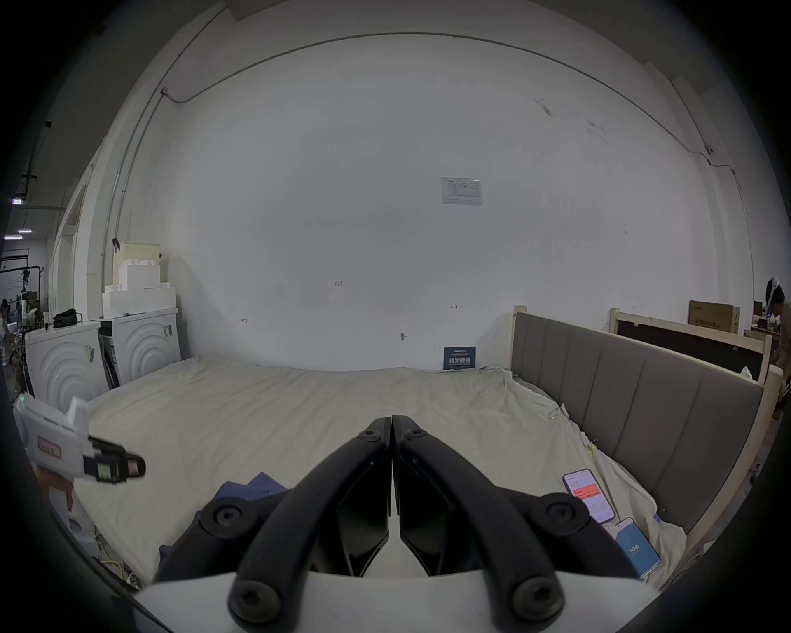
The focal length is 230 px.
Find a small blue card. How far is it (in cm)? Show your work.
Location: (457, 357)
Endpoints: (443, 358), (475, 357)
Size in pixels = √((475 − 443)² + (358 − 357)²) = 32 px
Real size ≈ 17.6 cm
Depth = focal length × real size / size in pixels = 230 × 17.6 / 32 = 126.5 cm
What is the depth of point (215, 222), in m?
1.205
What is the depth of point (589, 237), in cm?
110.2
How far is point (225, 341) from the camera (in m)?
1.291
